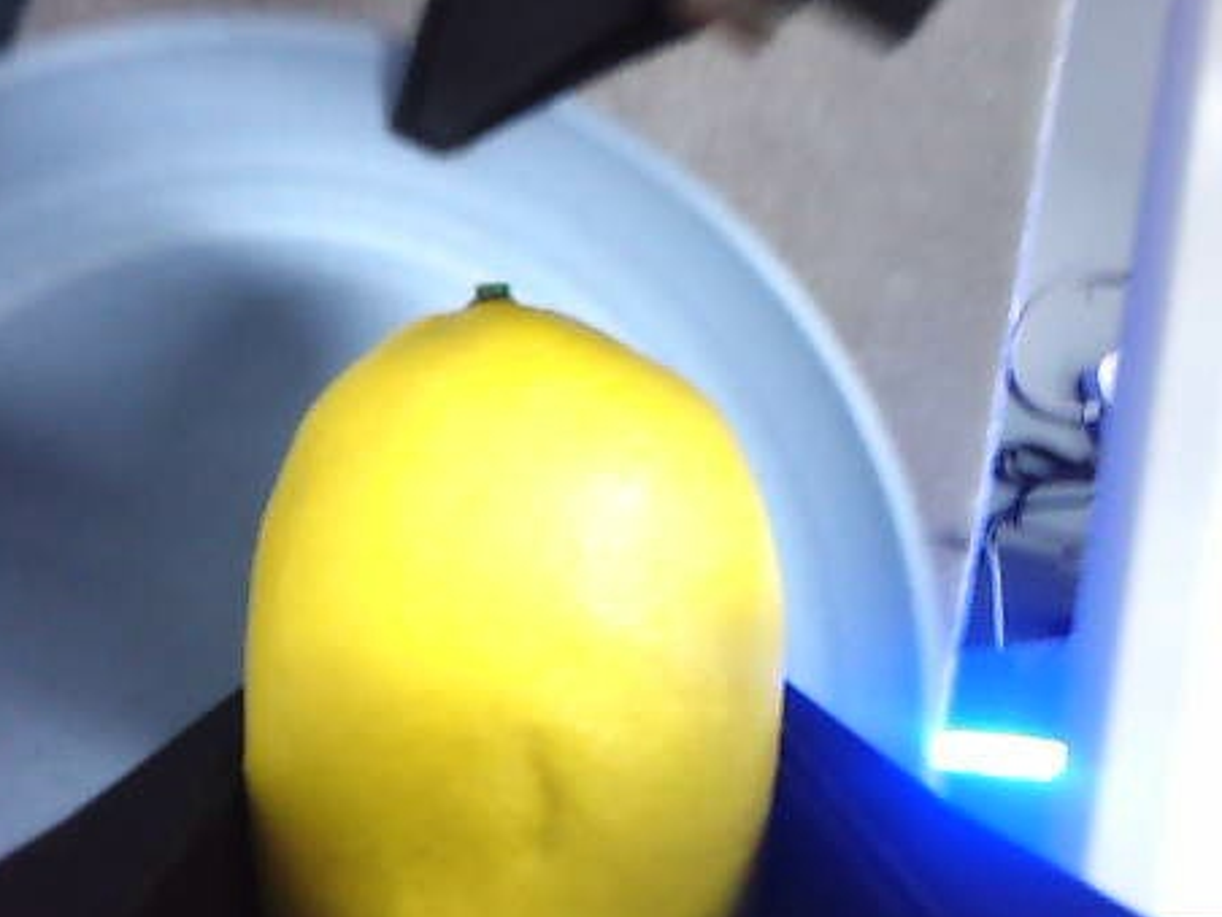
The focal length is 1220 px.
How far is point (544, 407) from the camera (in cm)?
10.4
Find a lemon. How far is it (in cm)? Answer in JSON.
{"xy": [517, 612], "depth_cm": 9.8}
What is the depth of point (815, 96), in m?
0.326
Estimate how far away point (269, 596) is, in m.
0.110
